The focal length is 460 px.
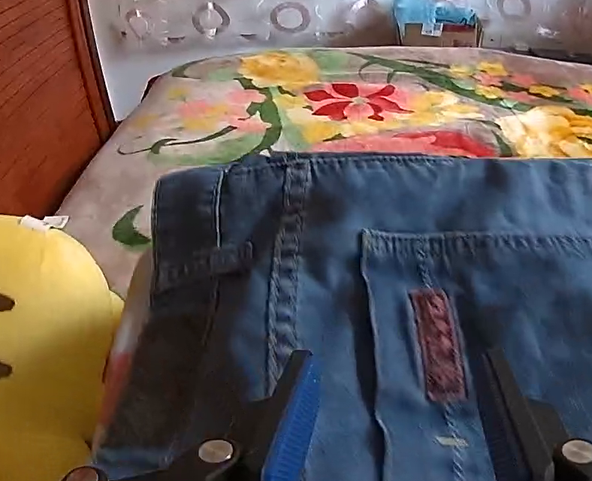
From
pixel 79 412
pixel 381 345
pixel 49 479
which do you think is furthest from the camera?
pixel 79 412

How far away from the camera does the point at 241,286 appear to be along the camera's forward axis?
186 millimetres

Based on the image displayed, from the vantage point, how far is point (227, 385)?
0.506 ft

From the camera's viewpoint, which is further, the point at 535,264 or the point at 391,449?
the point at 535,264

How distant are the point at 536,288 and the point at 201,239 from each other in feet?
0.47

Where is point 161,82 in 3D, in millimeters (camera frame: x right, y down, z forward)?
(-349, -386, 1082)

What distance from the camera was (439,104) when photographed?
0.92 metres

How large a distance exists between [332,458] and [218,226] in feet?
0.37

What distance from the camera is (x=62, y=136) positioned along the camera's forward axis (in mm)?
826

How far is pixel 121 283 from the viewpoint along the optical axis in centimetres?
51.8

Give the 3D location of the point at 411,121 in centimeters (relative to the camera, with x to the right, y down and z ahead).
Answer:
(22.0, -23.6, 87.3)

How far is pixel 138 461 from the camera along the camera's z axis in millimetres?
147

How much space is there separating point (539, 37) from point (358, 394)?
194.0 cm

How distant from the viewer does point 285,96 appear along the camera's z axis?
0.97 metres

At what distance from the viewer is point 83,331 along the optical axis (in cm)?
39.4

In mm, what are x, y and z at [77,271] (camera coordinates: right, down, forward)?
(-207, 27, 402)

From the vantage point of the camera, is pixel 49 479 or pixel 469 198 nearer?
pixel 469 198

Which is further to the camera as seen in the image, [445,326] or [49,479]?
[49,479]

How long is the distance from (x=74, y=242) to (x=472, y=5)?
172.4 centimetres

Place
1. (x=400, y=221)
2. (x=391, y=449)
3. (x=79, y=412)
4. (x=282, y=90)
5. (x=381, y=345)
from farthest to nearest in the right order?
1. (x=282, y=90)
2. (x=79, y=412)
3. (x=400, y=221)
4. (x=381, y=345)
5. (x=391, y=449)

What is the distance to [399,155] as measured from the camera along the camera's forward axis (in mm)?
211

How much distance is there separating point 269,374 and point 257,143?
697 mm

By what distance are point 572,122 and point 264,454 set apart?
1.00m
